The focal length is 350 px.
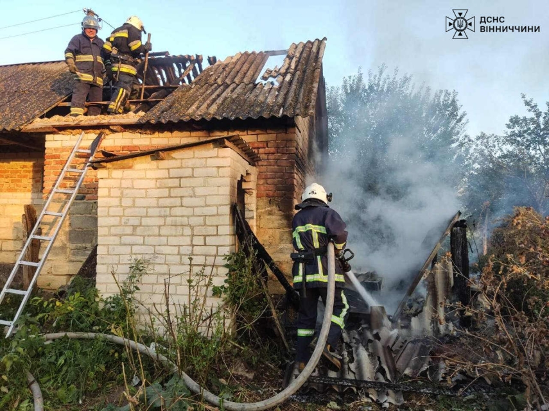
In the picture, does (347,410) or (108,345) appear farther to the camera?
(108,345)

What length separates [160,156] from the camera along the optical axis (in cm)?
490

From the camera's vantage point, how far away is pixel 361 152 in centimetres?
1438

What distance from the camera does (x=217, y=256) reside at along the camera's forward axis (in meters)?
4.68

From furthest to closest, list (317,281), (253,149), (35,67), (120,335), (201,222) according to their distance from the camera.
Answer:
(35,67) → (253,149) → (201,222) → (317,281) → (120,335)

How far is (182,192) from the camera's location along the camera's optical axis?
192 inches

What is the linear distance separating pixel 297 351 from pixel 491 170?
23.9 metres

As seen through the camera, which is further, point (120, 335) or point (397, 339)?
point (397, 339)

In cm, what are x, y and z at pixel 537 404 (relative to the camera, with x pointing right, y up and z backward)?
(226, -171, -301)

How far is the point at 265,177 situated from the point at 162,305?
2.57m

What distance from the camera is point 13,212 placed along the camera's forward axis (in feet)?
24.6

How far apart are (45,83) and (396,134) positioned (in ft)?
40.2

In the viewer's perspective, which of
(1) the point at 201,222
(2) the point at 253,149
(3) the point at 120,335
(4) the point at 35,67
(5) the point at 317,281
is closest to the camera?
(3) the point at 120,335

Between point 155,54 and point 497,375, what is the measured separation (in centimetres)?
884

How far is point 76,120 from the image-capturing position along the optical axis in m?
6.14

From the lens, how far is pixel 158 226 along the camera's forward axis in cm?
491

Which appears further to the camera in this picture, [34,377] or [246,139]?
[246,139]

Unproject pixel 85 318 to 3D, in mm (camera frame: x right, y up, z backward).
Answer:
(-2419, -1448, -4488)

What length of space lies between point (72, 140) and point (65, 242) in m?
1.85

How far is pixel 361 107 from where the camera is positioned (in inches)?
648

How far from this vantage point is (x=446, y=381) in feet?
12.5

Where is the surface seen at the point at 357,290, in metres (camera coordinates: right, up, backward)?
(1.44, -1.47, -6.07)

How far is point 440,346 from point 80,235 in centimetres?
599
